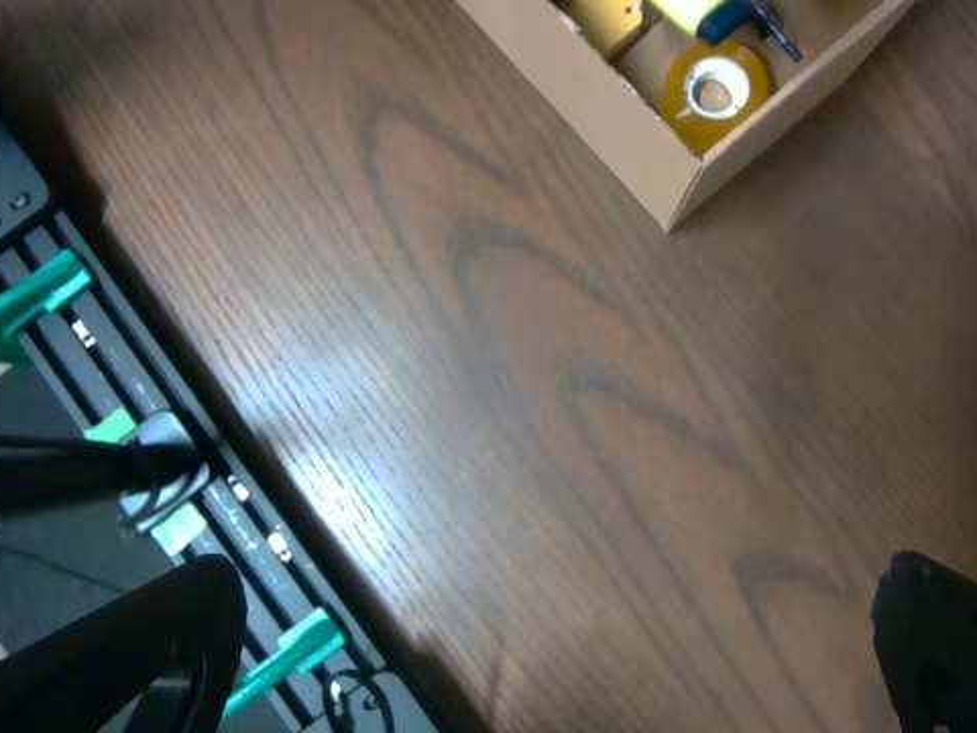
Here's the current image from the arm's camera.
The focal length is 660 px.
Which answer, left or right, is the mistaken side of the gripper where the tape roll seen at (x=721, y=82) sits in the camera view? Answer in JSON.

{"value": "left"}

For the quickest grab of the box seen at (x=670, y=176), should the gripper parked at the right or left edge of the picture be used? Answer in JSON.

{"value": "right"}

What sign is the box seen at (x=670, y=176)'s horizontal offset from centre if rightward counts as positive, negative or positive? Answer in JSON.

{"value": "positive"}

